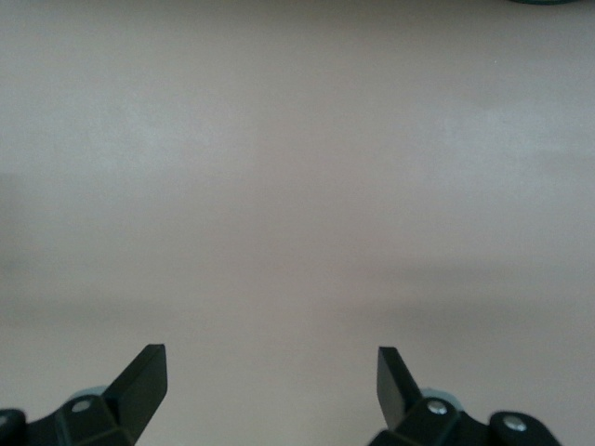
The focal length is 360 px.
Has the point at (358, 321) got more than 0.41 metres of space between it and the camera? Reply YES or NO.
YES

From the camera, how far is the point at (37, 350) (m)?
Around 0.589 metres

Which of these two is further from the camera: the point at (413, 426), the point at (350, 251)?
The point at (350, 251)

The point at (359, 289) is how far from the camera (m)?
Around 0.584 metres

